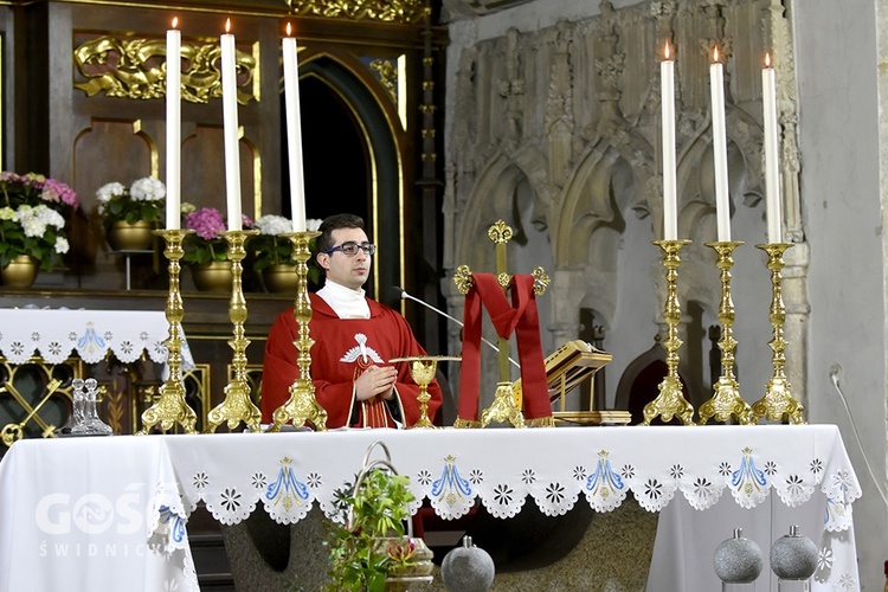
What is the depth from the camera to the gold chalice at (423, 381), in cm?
1057.0
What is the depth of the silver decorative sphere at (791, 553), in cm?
926.6
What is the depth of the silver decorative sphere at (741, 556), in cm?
924.2
